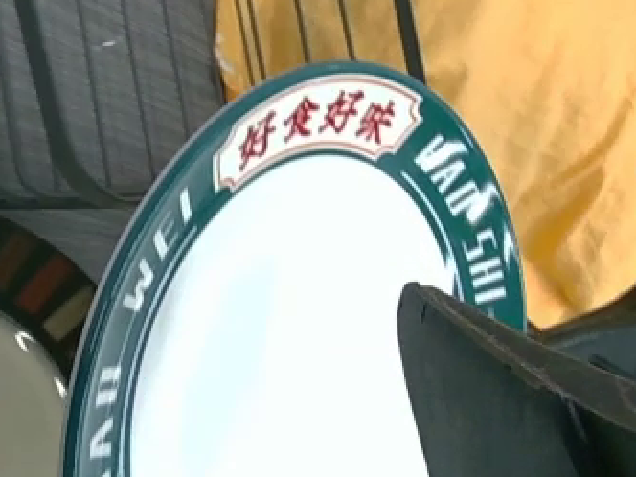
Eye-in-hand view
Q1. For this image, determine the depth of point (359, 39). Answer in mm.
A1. 465 mm

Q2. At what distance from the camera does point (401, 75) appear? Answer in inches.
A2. 8.8 in

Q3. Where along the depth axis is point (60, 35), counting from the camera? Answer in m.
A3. 0.359 m

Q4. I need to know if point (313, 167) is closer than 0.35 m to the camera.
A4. yes

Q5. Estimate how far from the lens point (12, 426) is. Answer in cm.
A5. 29.4 cm

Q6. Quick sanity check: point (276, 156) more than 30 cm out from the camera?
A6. no

